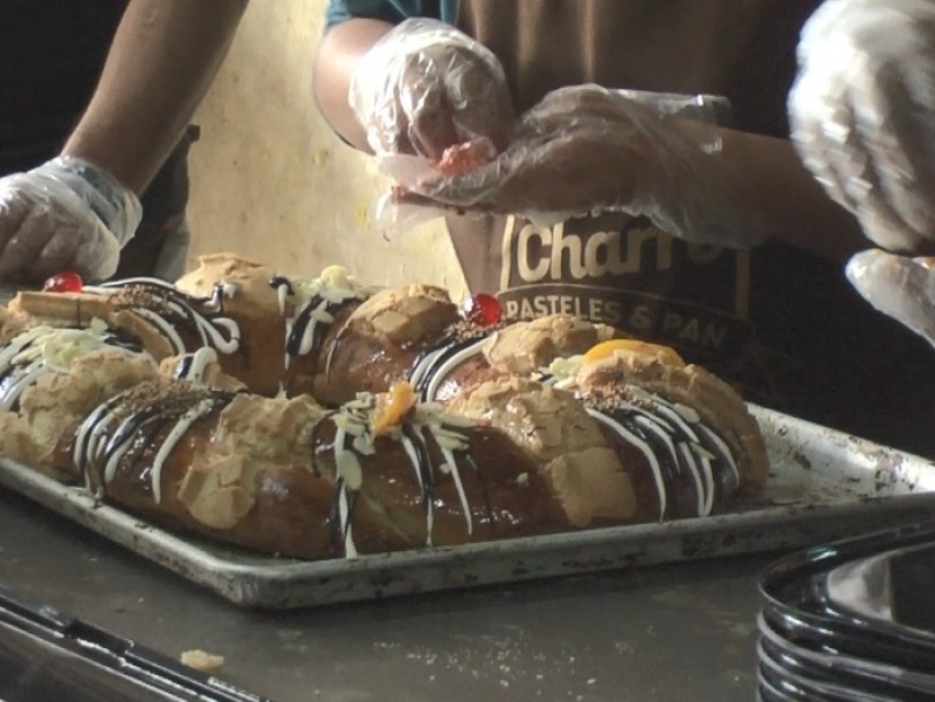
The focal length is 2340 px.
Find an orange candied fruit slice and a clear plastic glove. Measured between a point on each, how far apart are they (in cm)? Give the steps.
Orange candied fruit slice: at (632, 349), depth ~ 143.8 cm
Clear plastic glove: at (609, 165), depth ~ 155.9 cm
Gap across the image ~ 12.3 cm
Depth gap = 155.9 - 143.8 = 12.1 cm
Straight-line distance = sqrt(gap across the image**2 + depth gap**2) = sqrt(12.3**2 + 12.1**2) = 17.3 cm
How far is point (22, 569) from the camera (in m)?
1.228
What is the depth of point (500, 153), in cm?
157.4
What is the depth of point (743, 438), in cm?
136.5
